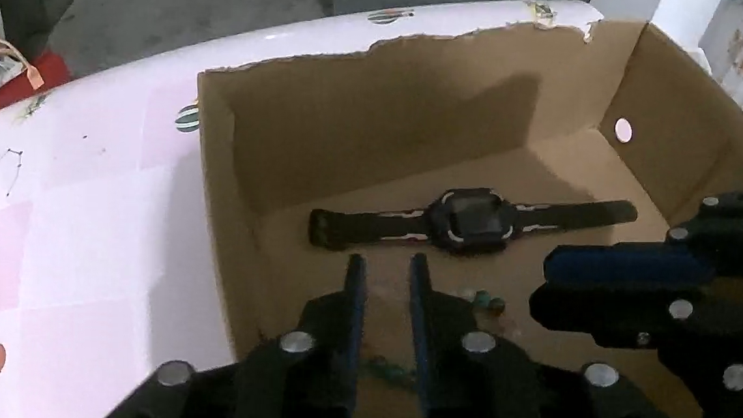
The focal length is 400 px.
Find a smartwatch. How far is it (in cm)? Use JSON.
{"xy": [466, 220], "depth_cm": 23.7}
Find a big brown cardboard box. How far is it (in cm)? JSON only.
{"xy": [517, 111], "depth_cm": 26.6}
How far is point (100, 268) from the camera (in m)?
0.210
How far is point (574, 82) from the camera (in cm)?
26.8
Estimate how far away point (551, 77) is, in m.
0.255
